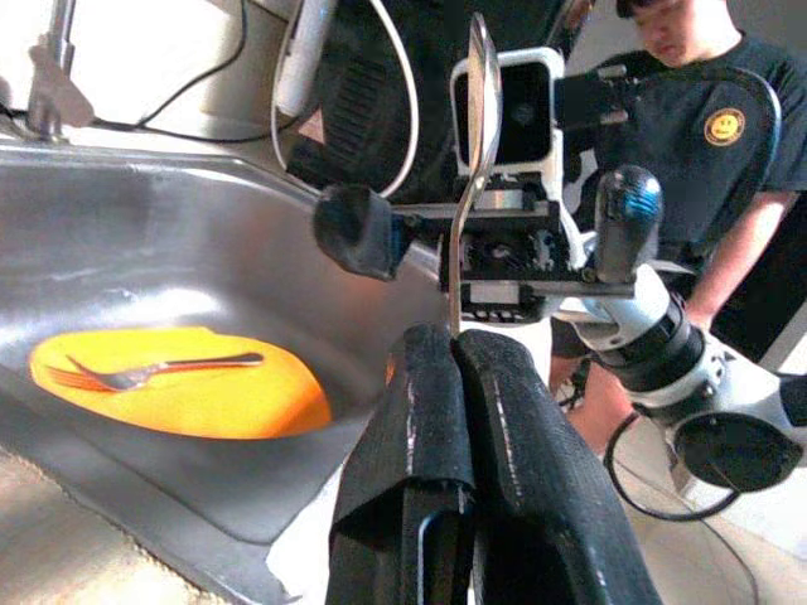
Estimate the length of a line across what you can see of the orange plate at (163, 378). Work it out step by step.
Real size ≈ 23.9 cm
Opposite edges: (30, 366), (323, 393)
Size in the image = √((323 - 30)² + (393 - 366)²) = 294 px
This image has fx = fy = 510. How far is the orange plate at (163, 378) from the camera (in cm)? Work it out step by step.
Distance from the camera = focal length · real size / size in the image = 510 · 23.9 / 294 = 41.5 cm
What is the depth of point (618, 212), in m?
0.140
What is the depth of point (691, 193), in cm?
96.3
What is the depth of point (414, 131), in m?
0.575
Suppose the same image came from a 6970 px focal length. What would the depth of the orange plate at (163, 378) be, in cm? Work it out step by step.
Distance from the camera = focal length · real size / size in the image = 6970 · 23.9 / 294 = 566.6 cm
